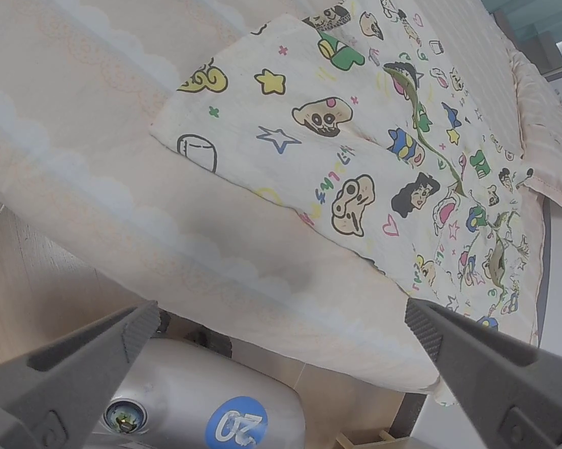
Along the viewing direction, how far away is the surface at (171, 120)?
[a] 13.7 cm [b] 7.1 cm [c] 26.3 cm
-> [a] 13.7 cm
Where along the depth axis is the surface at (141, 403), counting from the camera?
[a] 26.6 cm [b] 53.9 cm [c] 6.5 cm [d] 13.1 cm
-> [a] 26.6 cm
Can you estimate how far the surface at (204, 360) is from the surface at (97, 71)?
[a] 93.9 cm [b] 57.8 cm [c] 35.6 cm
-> [c] 35.6 cm
